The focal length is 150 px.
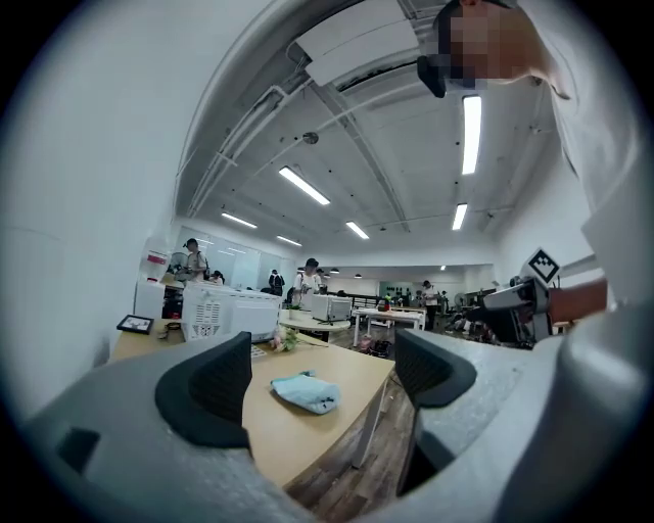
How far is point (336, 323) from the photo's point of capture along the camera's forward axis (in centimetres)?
153.2

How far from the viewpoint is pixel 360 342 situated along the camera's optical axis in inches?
110.23

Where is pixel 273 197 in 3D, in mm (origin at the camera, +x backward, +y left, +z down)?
(-4561, 1698, -1872)

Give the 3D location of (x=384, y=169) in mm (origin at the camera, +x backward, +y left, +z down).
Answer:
(-2765, -1165, -1774)

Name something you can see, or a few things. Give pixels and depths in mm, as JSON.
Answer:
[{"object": "pouch", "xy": [308, 391], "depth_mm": 329}]

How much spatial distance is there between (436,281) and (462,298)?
124.1cm

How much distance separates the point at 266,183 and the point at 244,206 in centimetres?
191.2

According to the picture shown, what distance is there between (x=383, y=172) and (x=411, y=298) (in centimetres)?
422.8

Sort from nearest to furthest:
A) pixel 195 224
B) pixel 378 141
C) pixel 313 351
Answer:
pixel 313 351
pixel 378 141
pixel 195 224

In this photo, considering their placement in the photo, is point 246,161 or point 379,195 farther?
point 379,195

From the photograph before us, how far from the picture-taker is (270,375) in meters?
0.434

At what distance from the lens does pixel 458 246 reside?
4099 mm

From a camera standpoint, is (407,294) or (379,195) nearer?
(379,195)

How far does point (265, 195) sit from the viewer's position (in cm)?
446.2

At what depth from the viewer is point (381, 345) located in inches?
99.39

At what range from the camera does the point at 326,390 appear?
345 millimetres

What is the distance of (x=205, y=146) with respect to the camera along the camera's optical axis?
2.157 m

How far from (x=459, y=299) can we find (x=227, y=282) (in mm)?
8316
